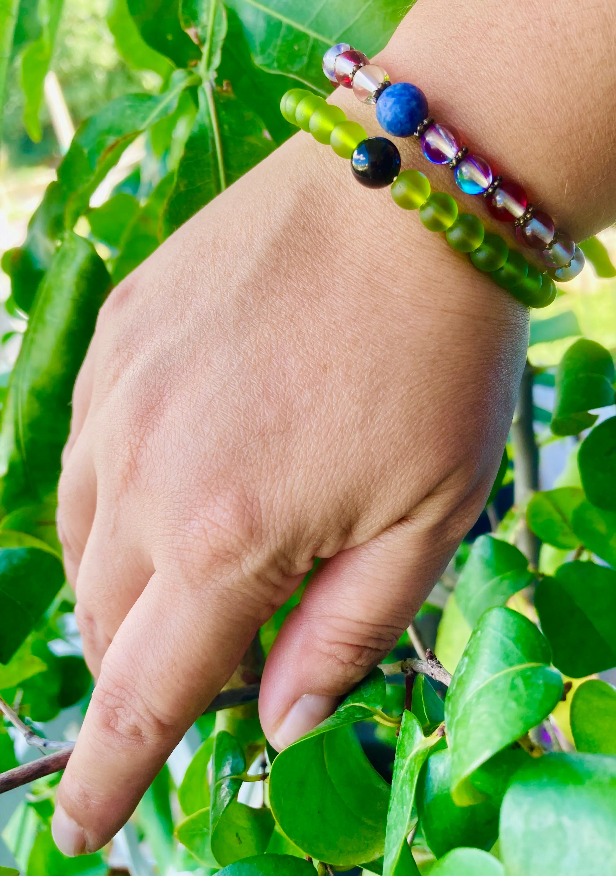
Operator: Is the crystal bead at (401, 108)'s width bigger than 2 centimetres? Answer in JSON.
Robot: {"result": false}
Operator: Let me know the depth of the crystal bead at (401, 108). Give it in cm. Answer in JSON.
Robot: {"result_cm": 19.5}
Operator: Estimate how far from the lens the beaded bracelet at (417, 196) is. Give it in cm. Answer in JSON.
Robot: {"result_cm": 19.9}
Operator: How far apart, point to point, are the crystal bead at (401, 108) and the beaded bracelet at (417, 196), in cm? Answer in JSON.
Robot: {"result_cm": 1.7}
